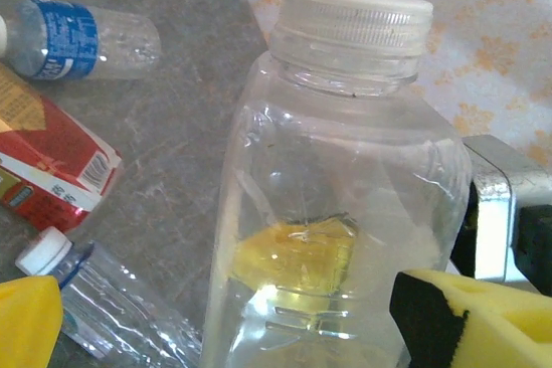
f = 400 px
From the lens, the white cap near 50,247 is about 24.9 centimeters away.
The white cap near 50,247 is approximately 2.1 centimeters in width.
